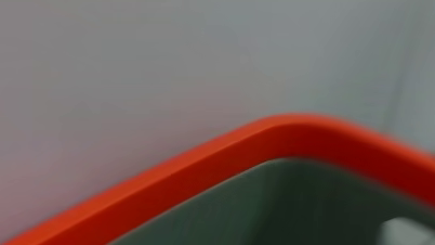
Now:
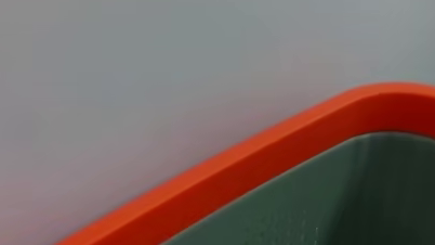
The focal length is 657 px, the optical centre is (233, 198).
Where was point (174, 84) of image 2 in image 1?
[105, 108]
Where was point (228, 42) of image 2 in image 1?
[157, 71]
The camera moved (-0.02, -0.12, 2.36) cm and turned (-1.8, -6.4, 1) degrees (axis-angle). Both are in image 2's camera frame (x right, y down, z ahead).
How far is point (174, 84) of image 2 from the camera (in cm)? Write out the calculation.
In image 1: (105, 108)
Lens distortion: small
Without the rotation = (105, 108) rotated by (1.8, 6.4, -1) degrees = (178, 90)
Disparity in y = 90 - 84 = 6 px, too small to triangulate
Depth ≈ 26.3 cm
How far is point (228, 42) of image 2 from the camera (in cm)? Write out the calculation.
In image 1: (157, 71)
Lens distortion: small
Without the rotation = (157, 71) rotated by (1.8, 6.4, -1) degrees = (228, 51)
Disparity in y = 51 - 42 = 9 px, too small to triangulate
Depth ≈ 27.2 cm
